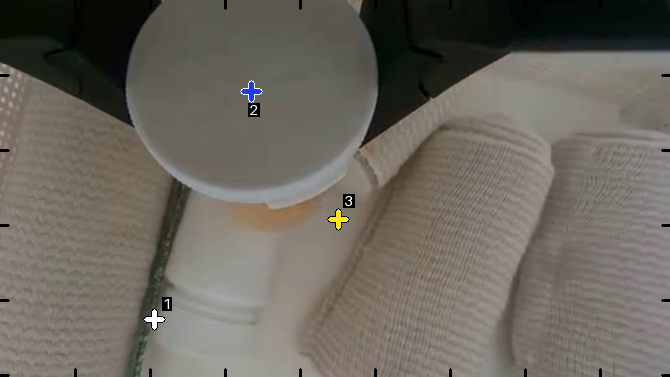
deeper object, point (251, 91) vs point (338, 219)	Point (338, 219).
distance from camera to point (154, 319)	13.8 centimeters.
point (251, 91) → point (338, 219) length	9.6 centimeters.
